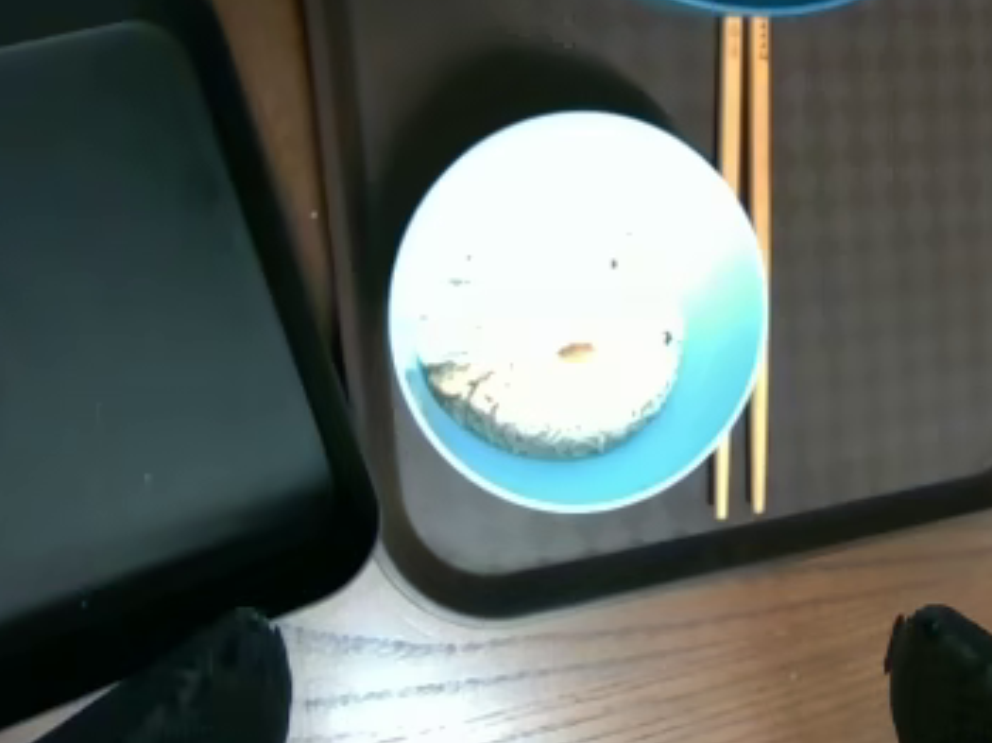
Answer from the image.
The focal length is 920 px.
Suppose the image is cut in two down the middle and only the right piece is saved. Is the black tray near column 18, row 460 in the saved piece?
no
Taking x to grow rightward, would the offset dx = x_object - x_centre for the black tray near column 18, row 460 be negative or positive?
negative
